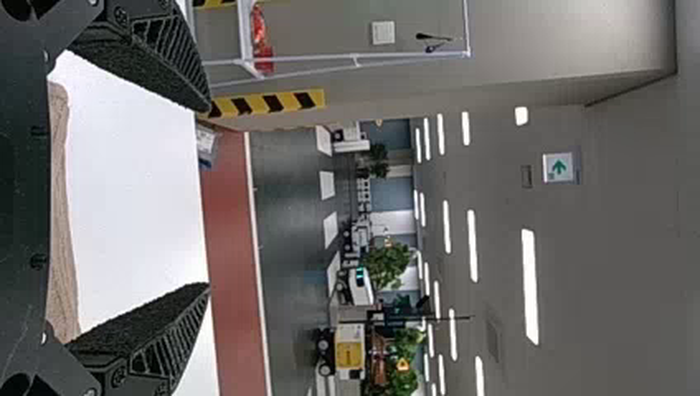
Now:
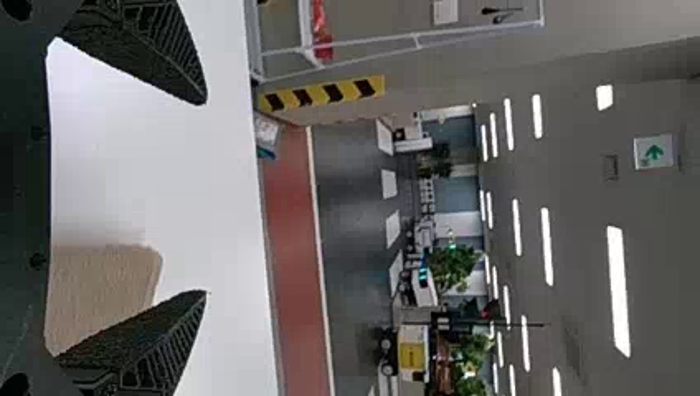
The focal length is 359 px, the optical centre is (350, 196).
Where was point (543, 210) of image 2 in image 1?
[470, 212]
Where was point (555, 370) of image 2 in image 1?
[478, 358]
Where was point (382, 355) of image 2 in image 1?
[319, 356]
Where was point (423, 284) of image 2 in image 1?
[360, 283]
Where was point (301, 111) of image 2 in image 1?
[240, 119]
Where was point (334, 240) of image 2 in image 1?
[272, 242]
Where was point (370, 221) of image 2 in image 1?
[308, 223]
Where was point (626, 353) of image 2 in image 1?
[535, 342]
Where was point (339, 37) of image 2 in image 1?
[279, 51]
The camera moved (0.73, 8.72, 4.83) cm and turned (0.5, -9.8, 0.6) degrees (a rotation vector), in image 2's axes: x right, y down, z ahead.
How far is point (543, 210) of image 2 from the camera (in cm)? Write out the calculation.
Same point in image 1: (470, 212)
Lens distortion: small
With the camera's turn undone = (470, 212) rotated by (-0.5, 9.8, -0.6) degrees = (543, 215)
Shift in y = 215 - 210 = 5 px, too small to triangulate
Depth by eye ~ 583.5 cm
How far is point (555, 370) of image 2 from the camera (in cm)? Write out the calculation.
Same point in image 1: (478, 358)
Lens distortion: small
With the camera's turn undone = (478, 358) rotated by (-0.5, 9.8, -0.6) degrees = (555, 373)
Shift in y = 373 - 370 = 3 px, too small to triangulate
Depth by eye ~ 585.4 cm
